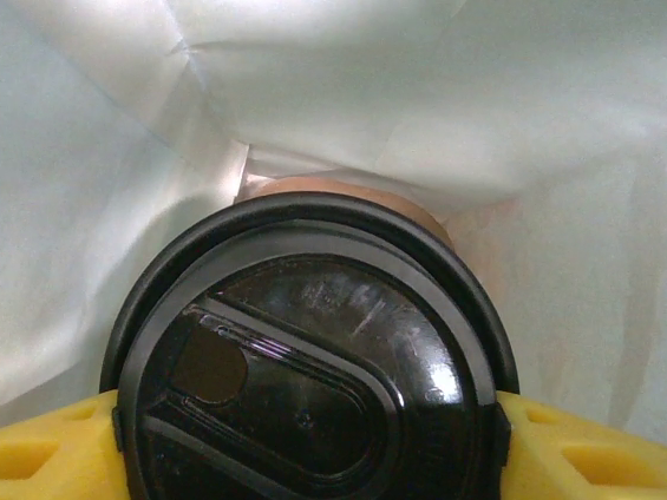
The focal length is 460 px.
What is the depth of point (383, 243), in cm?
7.6
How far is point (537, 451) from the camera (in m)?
0.069
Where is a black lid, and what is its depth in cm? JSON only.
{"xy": [318, 353], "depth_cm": 7.4}
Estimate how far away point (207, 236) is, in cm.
8.3
